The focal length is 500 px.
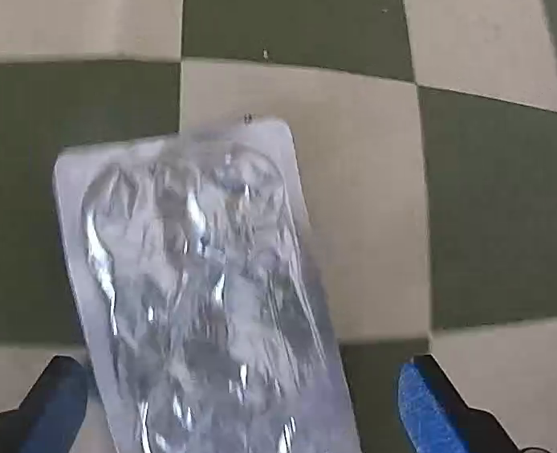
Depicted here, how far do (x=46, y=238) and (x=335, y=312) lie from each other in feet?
0.259

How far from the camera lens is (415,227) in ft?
0.470

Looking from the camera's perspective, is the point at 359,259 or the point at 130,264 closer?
the point at 130,264

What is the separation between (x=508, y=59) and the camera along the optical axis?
16.6 centimetres

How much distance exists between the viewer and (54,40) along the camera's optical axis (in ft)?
0.390

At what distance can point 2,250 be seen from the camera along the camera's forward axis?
0.360 ft

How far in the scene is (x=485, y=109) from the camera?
158 millimetres

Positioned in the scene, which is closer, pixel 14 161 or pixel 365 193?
pixel 14 161

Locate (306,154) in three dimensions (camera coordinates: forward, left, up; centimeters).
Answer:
(13.5, -0.8, 2.0)

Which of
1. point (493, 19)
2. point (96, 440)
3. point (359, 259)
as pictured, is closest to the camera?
point (96, 440)

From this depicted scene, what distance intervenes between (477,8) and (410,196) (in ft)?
0.283

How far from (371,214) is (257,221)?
0.037m

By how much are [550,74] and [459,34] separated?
4.8 centimetres

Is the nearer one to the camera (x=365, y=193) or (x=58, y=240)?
(x=58, y=240)

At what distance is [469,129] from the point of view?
155mm

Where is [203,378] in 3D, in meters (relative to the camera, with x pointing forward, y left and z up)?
(0.113, 0.018, -0.037)

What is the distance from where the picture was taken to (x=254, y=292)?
0.118m

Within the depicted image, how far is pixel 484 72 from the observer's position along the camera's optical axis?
0.161 meters

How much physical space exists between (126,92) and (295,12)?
58 millimetres

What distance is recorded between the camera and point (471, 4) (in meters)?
0.164

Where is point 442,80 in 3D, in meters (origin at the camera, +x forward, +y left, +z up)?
(0.154, -0.056, 0.049)

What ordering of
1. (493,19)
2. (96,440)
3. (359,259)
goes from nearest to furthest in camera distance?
(96,440)
(359,259)
(493,19)

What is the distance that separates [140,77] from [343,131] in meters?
0.060
